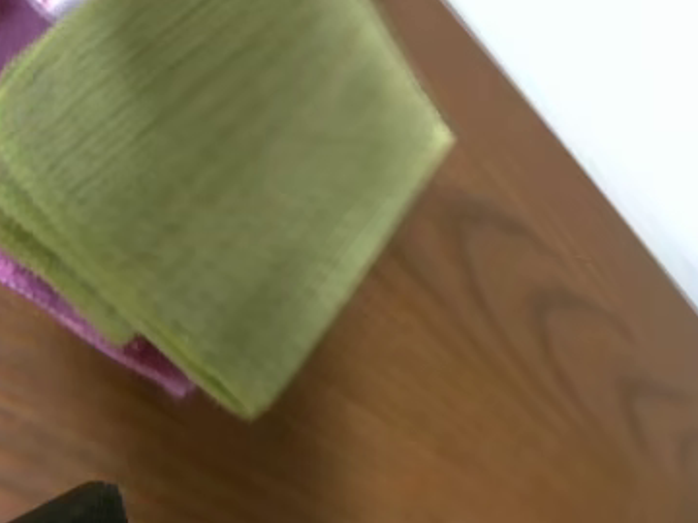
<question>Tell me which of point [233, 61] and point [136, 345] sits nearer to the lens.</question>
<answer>Point [233, 61].</answer>
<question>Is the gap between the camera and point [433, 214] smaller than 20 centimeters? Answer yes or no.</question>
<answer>No.</answer>
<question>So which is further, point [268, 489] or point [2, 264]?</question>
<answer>Point [268, 489].</answer>
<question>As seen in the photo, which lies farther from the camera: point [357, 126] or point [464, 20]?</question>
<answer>Point [464, 20].</answer>
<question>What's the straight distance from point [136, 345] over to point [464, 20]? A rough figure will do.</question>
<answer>25 centimeters.</answer>
